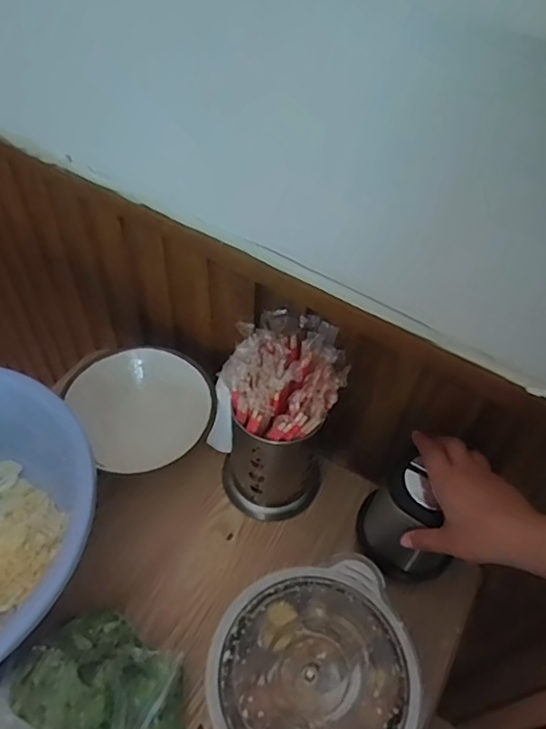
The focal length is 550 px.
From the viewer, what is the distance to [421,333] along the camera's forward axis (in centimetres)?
49.6

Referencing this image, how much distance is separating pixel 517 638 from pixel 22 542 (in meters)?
0.643

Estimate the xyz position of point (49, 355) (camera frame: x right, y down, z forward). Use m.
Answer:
(-0.428, -0.018, 1.050)

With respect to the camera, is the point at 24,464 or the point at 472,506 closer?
the point at 472,506

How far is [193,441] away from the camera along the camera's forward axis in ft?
2.230

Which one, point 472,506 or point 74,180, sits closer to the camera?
point 472,506

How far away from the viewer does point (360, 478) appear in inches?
26.39

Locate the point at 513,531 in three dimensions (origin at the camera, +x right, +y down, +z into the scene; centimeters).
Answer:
(18.4, 12.8, 42.0)

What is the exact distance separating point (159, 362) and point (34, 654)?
331 millimetres

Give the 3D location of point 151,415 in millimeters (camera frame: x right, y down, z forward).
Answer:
(-148, 62, 670)

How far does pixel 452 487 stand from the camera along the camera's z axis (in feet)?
1.596

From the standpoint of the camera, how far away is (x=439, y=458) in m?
0.513

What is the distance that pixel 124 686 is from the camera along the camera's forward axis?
455 mm

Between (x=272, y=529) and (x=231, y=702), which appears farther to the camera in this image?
(x=272, y=529)

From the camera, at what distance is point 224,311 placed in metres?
0.633

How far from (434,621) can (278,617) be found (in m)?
0.188

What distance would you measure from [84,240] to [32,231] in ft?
0.399

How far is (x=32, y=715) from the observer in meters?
0.415

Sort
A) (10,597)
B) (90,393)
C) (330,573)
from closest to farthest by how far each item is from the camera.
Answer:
(330,573) → (10,597) → (90,393)

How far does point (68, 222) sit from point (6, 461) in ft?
1.007

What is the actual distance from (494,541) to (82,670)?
1.159 feet

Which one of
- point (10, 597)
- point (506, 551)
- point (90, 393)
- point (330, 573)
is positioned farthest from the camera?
point (90, 393)

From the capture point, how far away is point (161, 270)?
0.646 m
